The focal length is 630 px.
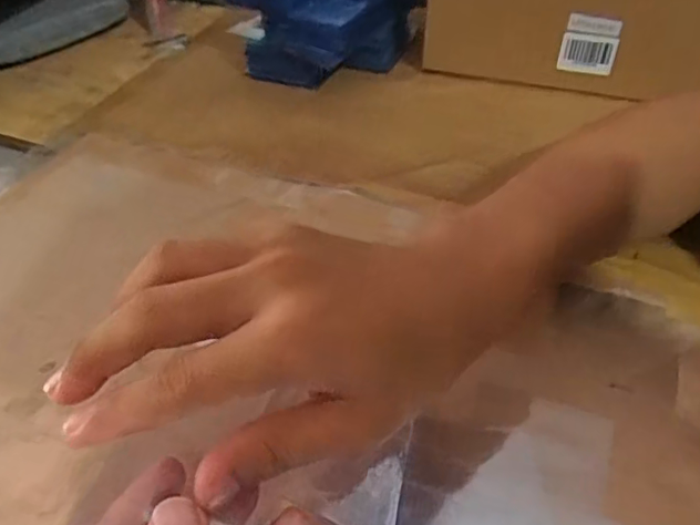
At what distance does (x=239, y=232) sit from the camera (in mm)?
392

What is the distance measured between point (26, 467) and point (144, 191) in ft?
0.67

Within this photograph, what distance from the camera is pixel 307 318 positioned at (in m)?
0.21

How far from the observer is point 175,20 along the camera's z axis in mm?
643

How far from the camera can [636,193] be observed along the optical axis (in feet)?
1.03

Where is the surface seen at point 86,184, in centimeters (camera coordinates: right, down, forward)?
(-18.3, -5.5, 43.6)

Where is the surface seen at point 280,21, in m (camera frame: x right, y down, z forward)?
(-0.057, -0.198, 0.511)

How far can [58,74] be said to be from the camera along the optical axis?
0.58m

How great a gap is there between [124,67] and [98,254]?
0.889 ft

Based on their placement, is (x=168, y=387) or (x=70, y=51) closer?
(x=168, y=387)

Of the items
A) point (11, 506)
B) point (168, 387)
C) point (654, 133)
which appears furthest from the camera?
point (654, 133)

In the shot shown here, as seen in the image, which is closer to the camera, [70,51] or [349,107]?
[349,107]

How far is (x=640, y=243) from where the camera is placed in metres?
0.37

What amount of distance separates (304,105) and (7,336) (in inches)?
10.95

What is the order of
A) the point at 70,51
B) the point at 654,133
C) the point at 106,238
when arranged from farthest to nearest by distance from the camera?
the point at 70,51
the point at 106,238
the point at 654,133

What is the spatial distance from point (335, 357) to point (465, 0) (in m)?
0.38

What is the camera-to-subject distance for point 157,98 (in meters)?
0.52

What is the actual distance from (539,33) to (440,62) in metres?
0.09

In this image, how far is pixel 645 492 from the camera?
0.873 feet

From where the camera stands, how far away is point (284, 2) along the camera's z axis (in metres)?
0.49

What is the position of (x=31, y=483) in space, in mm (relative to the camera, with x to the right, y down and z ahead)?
(-138, 96, 276)

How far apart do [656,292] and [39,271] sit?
1.166 ft

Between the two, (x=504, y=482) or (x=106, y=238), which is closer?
(x=504, y=482)
